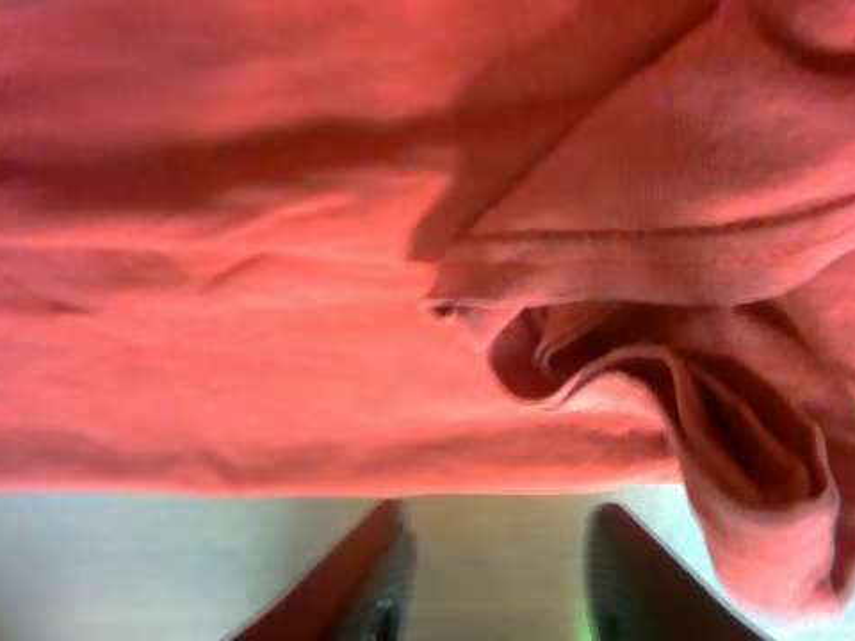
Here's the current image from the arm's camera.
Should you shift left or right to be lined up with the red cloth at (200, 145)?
left
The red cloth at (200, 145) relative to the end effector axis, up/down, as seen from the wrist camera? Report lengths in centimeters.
5.4 centimetres up
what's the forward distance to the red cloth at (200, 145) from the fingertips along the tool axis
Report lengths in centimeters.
5.5 centimetres
